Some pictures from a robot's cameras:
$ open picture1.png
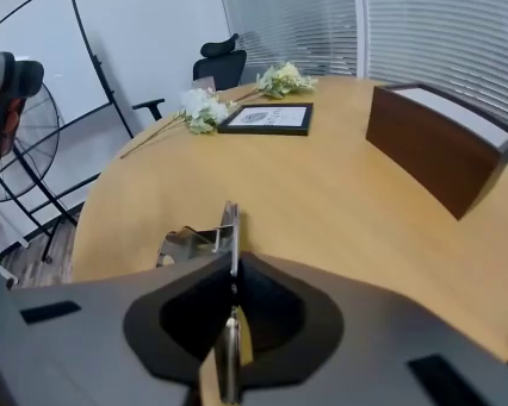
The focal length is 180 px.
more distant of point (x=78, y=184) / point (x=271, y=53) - Point (x=78, y=184)
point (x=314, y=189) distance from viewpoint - 233 millimeters
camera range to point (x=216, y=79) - 1072 millimeters
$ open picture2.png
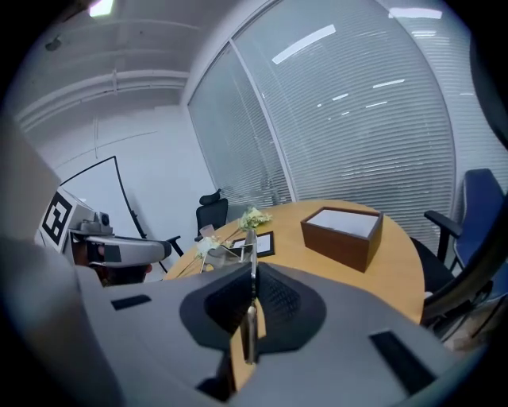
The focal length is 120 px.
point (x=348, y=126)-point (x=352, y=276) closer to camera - Point (x=352, y=276)
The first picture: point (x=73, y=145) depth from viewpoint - 1033 millimeters
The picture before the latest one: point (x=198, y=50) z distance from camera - 1071 millimeters
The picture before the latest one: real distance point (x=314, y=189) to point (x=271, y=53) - 1119 millimeters
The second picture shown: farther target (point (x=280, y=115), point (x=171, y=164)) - Point (x=171, y=164)
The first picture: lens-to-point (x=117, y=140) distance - 1199 millimeters
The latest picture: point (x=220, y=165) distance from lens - 1358 millimeters
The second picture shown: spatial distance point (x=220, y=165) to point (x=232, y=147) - 320 millimeters
